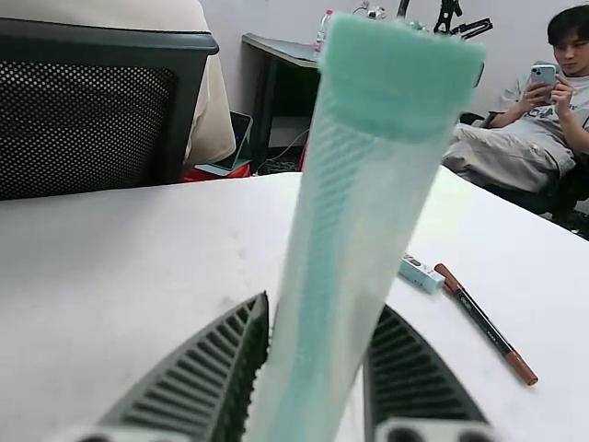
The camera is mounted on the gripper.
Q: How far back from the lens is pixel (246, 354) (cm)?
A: roughly 10.9 centimeters
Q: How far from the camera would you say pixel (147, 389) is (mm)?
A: roughly 92 millimeters
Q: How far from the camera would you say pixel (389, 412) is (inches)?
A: roughly 3.5 inches
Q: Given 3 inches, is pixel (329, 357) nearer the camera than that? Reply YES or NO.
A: NO
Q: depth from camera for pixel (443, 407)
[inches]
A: roughly 3.4 inches
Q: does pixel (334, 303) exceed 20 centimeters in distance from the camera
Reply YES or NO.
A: NO
